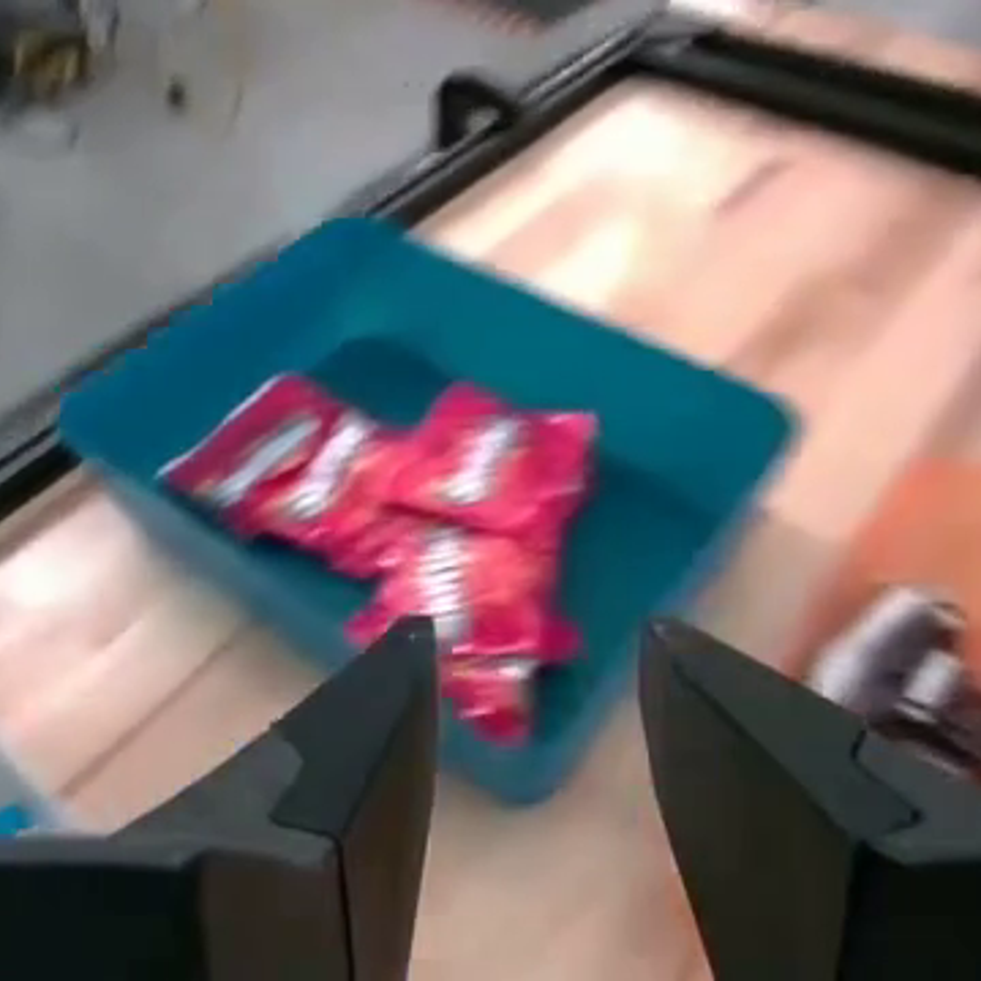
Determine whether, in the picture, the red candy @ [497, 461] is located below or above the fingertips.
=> above
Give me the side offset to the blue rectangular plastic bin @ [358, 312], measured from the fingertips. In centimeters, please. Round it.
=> 7 left
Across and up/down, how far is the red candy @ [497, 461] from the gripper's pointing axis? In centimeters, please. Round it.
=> 1 right / 6 down
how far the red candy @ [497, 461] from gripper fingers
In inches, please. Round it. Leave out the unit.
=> 11
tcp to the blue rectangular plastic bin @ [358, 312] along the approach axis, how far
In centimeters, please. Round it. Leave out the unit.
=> 39
